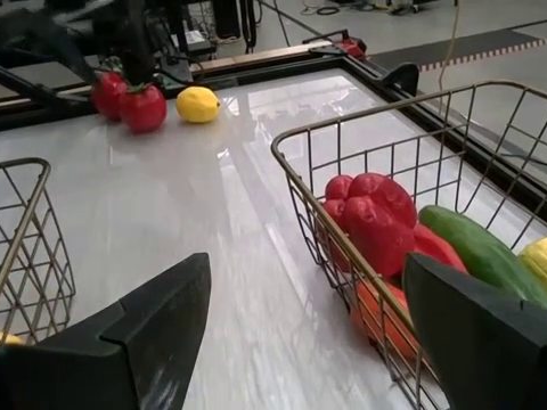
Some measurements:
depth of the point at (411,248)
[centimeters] 26.8
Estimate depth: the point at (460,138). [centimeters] 45.2
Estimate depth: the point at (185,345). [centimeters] 8.5
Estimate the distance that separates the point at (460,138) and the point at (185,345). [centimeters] 45.9
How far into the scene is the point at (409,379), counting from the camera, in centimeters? 24.9
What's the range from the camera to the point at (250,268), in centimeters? 33.9
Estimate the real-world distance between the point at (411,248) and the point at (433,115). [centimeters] 30.7
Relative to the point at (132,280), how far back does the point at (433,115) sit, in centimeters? 16.6
